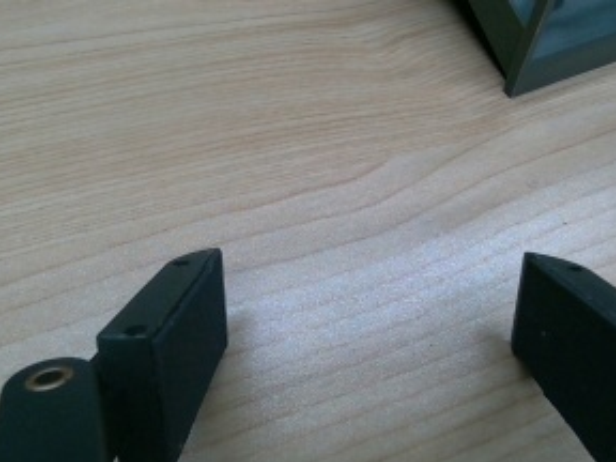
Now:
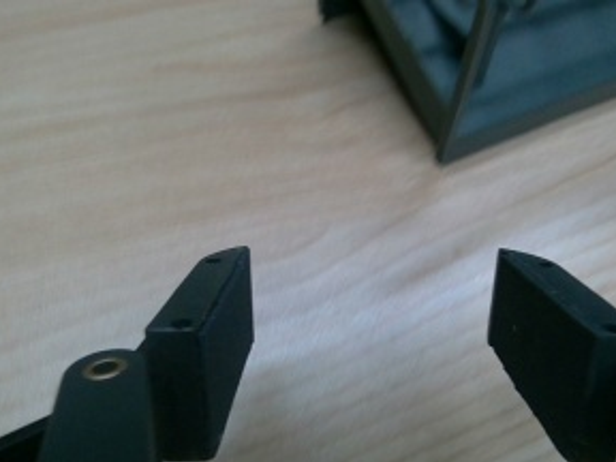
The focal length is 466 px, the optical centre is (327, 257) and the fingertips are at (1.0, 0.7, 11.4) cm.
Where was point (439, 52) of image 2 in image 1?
out of view
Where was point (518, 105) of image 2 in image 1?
[600, 31]
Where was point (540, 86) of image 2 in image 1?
out of view
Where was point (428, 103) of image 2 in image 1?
[499, 34]
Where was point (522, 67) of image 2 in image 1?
out of view
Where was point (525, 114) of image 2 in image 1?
[607, 40]
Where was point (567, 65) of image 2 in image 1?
out of view
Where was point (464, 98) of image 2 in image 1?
[542, 21]
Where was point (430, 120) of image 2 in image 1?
[499, 54]
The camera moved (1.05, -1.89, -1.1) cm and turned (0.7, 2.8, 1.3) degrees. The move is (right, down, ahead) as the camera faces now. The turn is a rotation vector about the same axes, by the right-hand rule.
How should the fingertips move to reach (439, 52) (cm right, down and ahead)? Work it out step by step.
In image 1: out of view, so can't triangulate
Estimated depth ≈ 15.3 cm
Right of the camera = (x - centre x) · depth / focal length = (439 - 327) · 15.3 / 466 = 3.7 cm
Down from the camera = (y - centre y) · depth / focal length = (52 - 257) · 15.3 / 466 = -6.7 cm
Offset = (right, down, depth) - fingertips = (3.7, -6.7, 15.3) - (1.0, 0.7, 11.4) = (2.7, -7.4, 3.9) cm
Between the fingers? no
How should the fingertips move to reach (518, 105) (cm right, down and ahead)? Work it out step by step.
In image 1: (600, 31)
Lens distortion: small
With the camera's turn undone = (600, 31) rotated by (-0.7, -2.8, -1.3) degrees = (564, 38)
Shift in y = 38 - 105 = -67 px
Pixels from centre = 38 - 257 = -219 px
Depth = (focal length · move down - pixels from centre · move ahead) / shift = (466 · (-1.89) - (-219) · (-1.1)) / (-67) = (-880.74 - 240.9) / (-67) = -1121.64 / (-67) = 16.7 cm
Right of the camera = (x - centre x) · depth / focal length = (518 - 327) · 16.7 / 466 = 6.8 cm
Down from the camera = (y - centre y) · depth / focal length = (105 - 257) · 16.7 / 466 = -5.4 cm
Offset = (right, down, depth) - fingertips = (6.8, -5.4, 16.7) - (1.0, 0.7, 11.4) = (5.8, -6.1, 5.3) cm
Between the fingers? no
